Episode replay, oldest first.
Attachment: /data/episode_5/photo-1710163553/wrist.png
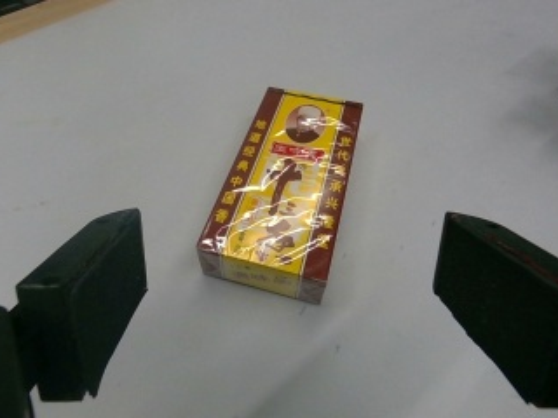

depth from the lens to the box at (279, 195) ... 181 mm
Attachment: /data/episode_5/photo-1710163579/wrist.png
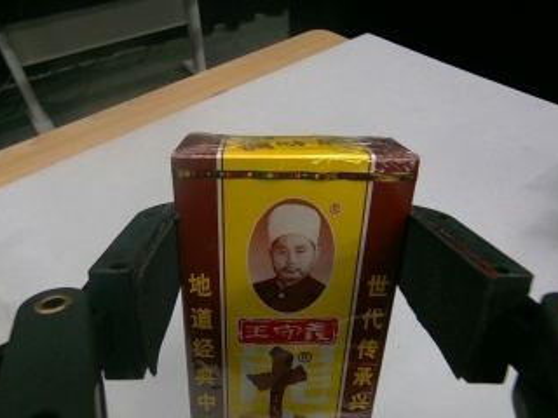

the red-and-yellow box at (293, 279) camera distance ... 95 mm
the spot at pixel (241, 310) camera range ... 97 mm
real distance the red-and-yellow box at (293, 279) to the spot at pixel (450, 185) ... 287 mm
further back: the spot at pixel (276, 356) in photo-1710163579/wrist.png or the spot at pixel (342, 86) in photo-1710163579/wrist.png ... the spot at pixel (342, 86) in photo-1710163579/wrist.png
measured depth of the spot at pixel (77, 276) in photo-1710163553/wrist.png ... 64 mm
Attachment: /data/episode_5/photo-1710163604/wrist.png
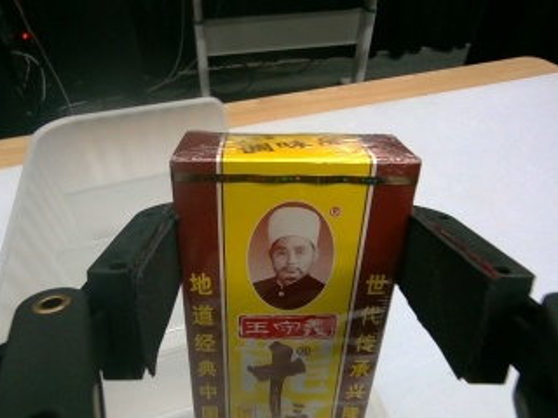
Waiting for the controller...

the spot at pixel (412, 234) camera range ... 90 mm
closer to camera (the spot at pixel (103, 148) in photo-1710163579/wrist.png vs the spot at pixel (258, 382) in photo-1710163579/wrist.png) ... the spot at pixel (258, 382) in photo-1710163579/wrist.png
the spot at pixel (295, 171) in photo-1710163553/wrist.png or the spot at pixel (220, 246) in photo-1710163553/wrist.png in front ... the spot at pixel (220, 246) in photo-1710163553/wrist.png
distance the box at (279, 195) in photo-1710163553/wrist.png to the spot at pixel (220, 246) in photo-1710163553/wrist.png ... 38 mm
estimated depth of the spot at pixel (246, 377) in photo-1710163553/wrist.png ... 155 mm
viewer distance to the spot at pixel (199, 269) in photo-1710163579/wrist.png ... 92 mm
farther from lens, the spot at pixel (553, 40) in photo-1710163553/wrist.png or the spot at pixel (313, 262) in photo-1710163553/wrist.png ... the spot at pixel (553, 40) in photo-1710163553/wrist.png
